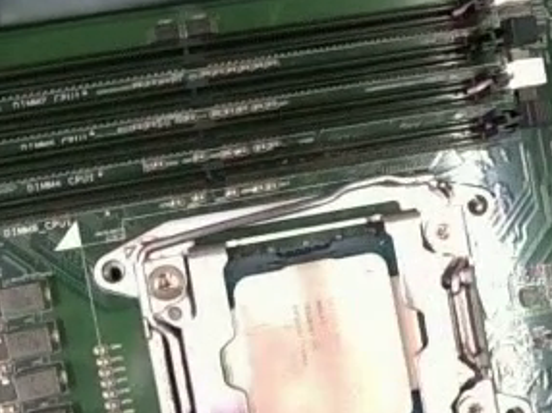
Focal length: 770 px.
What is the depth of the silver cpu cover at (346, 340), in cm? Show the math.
Real size: about 8.3 cm
Endpoints: (156, 379), (481, 313)
Size in pixels = sqrt((481 - 156)^2 + (379 - 313)^2) = 332 px
Distance = focal length * real size / size in pixels = 770 * 8.3 / 332 = 19.3 cm
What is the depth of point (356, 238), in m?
0.19
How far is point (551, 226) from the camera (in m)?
0.20
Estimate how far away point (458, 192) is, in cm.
19.8
